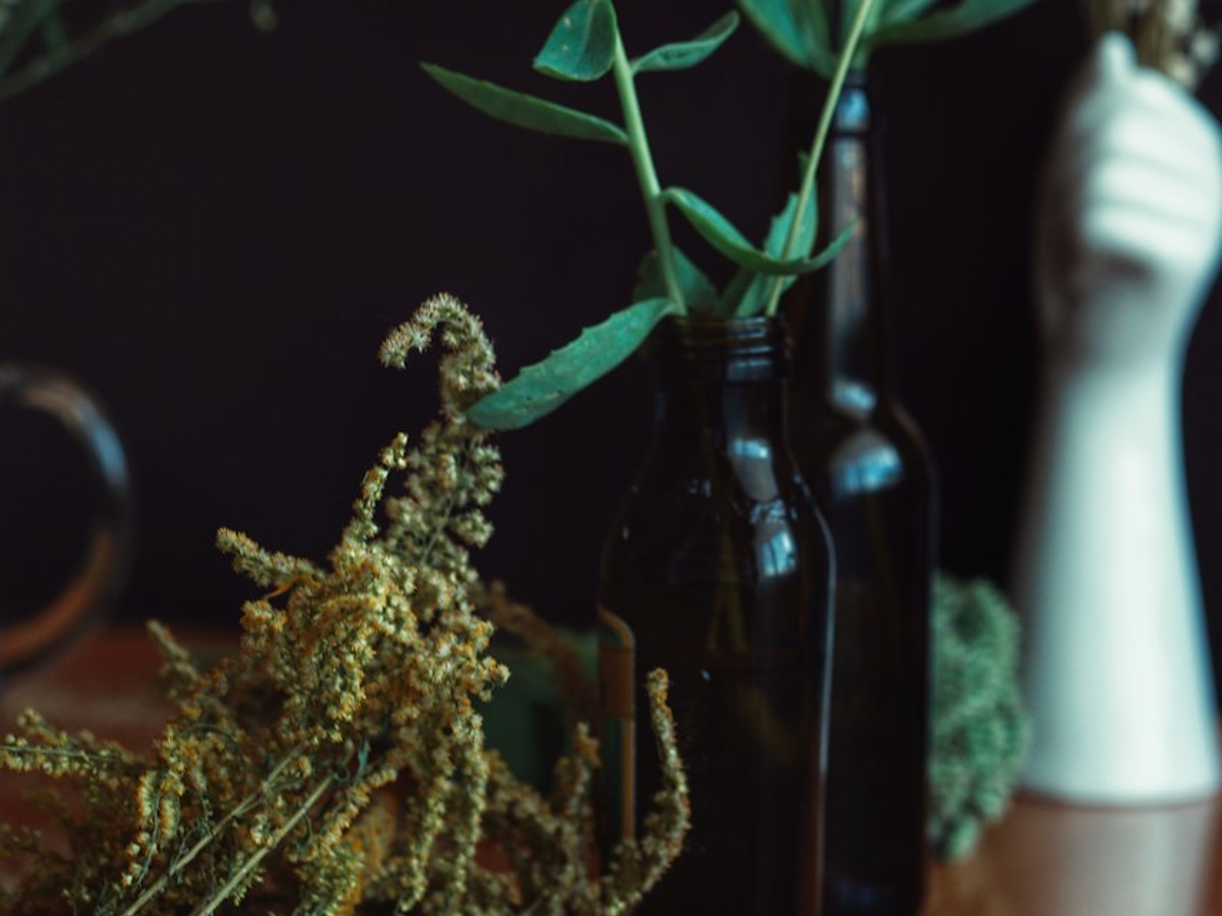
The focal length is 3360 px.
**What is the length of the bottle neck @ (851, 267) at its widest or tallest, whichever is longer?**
0.094 m

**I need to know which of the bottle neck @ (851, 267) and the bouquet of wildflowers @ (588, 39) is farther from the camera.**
the bottle neck

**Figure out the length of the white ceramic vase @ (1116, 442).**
0.245 m

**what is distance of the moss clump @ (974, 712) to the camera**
1.004 m

